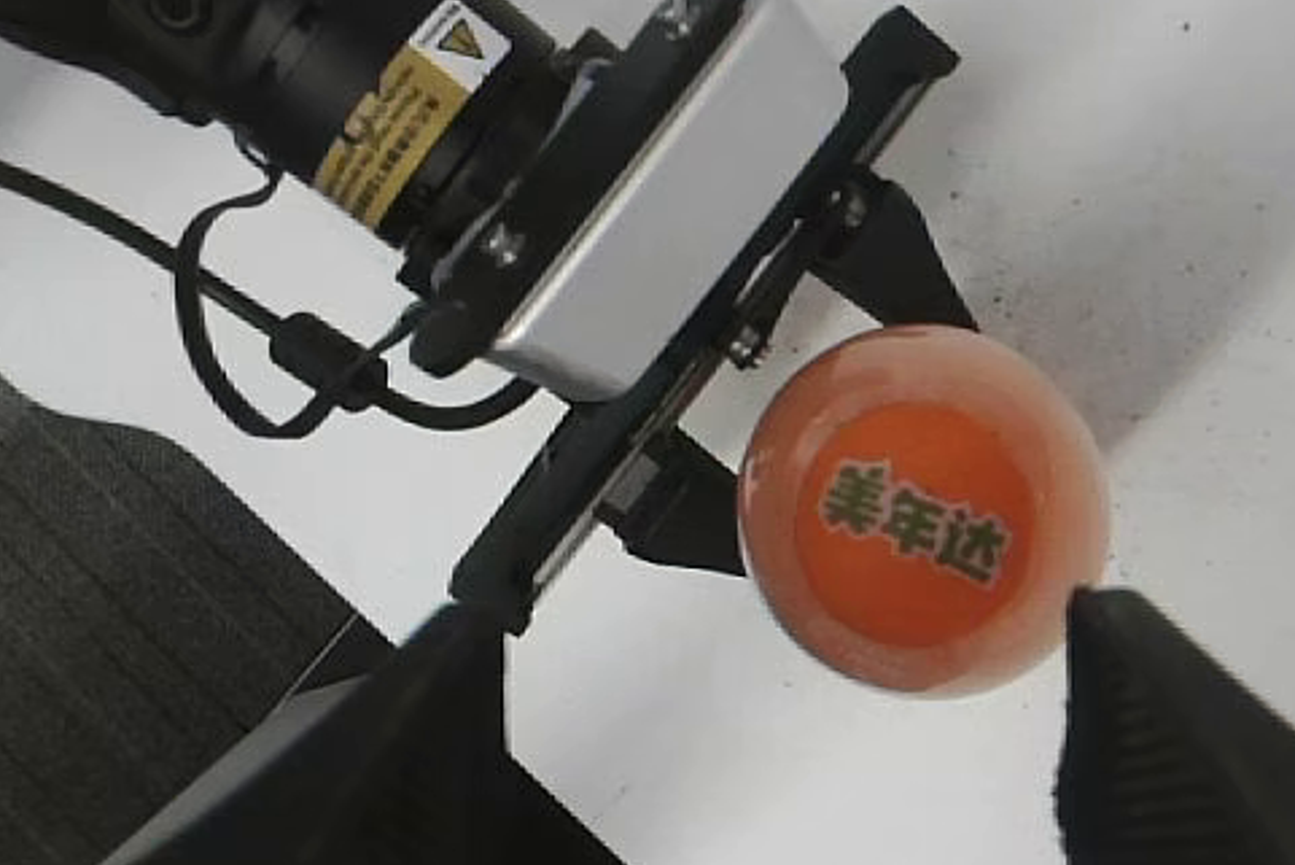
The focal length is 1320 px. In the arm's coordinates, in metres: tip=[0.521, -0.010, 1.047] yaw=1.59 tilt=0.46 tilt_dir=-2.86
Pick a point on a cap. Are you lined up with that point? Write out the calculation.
Cap: pixel (930, 507)
Where the gripper would land: (822, 641)
Gap right in the picture ≈ 0.013 m
Gap up in the picture ≈ 0.016 m
Picture right, in the arm's axes = (cos(yaw), sin(yaw)) = (cos(1.59), sin(1.59)) = (-0.019, 1.000)
Picture up, in the arm's axes = (-sin(yaw), cos(yaw)) = (-1.000, -0.019)
Move = gap right × picture right + gap up × picture up = 0.013 × (-0.019, 1.000) + 0.016 × (-1.000, -0.019) = (-0.016, 0.013) m
Goal = tip + move = (0.521, -0.010) + (-0.016, 0.013) = (0.505, 0.003) m
Length of the move = √((-0.016)² + 0.013²) = 0.021 m
Lined up (within 0.02 m)? 0.021 ≥ 0.02, so no
